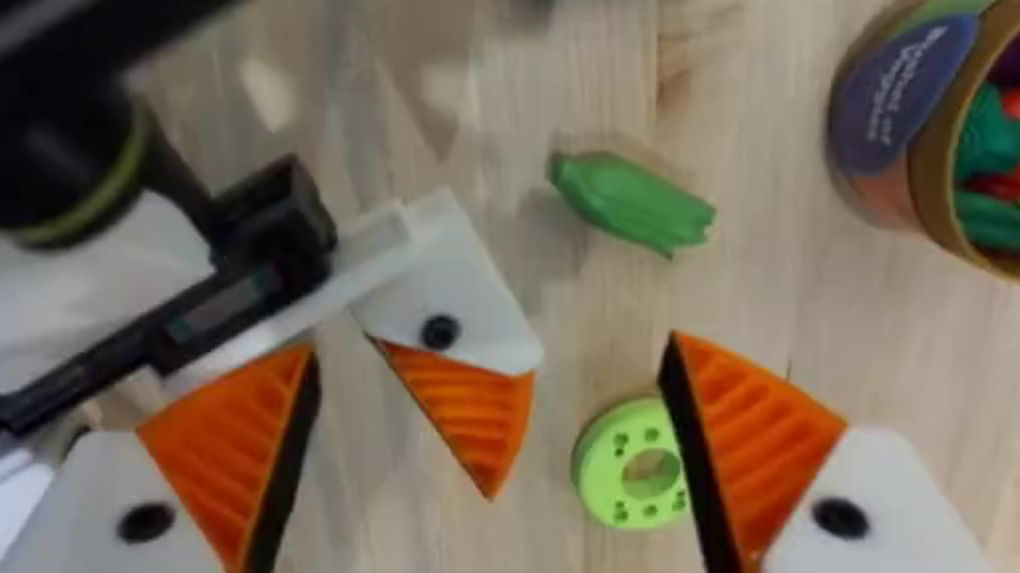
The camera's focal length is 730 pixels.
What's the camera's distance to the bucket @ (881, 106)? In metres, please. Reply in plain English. 0.342 meters.
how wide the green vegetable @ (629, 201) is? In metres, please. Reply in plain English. Around 0.036 meters, I'd say.
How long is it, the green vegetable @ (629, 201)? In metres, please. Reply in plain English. It's about 0.090 meters long.
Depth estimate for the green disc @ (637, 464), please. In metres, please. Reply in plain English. That's 0.463 meters.
